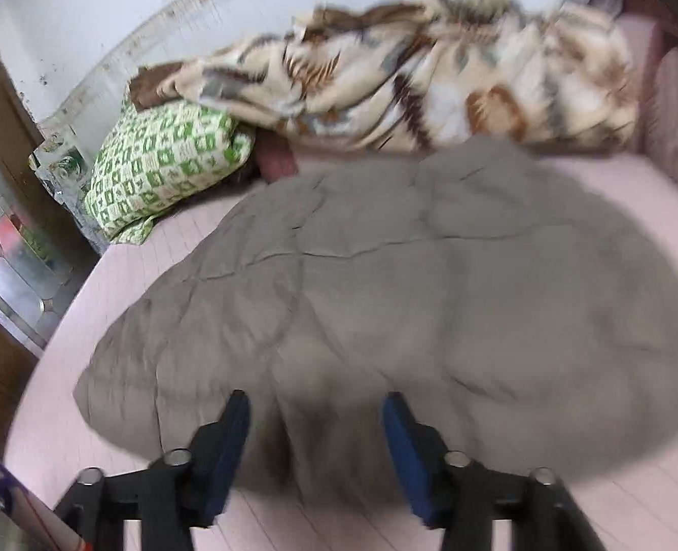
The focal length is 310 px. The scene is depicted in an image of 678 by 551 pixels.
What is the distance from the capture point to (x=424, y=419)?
126mm

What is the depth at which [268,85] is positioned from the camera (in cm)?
47.9

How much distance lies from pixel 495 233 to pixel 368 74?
440 millimetres

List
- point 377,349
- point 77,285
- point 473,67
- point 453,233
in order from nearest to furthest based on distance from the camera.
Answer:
point 377,349
point 453,233
point 473,67
point 77,285

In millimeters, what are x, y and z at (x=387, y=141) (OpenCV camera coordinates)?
(86, -233, 503)

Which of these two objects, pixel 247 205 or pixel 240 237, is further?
pixel 247 205

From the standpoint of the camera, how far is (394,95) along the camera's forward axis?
46.3cm

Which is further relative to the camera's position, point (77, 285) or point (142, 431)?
point (77, 285)

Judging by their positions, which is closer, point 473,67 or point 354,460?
point 354,460

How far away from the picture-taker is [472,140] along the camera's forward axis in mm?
272

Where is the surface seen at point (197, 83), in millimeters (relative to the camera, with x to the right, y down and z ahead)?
(-256, -377, 471)

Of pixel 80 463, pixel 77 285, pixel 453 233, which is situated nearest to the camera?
pixel 453 233

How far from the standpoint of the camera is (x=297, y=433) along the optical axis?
5.56 inches

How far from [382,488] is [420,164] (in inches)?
10.58

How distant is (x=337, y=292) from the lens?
176 millimetres

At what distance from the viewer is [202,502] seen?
5.2 cm

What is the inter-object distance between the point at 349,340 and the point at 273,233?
0.388ft

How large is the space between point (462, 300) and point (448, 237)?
1.86 inches

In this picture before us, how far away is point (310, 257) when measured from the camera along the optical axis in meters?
0.203

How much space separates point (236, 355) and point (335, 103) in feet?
1.530

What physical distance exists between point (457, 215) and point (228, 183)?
59.7 centimetres

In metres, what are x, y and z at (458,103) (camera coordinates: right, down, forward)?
(0.203, -0.294, 0.441)

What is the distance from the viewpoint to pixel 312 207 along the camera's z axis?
252 mm
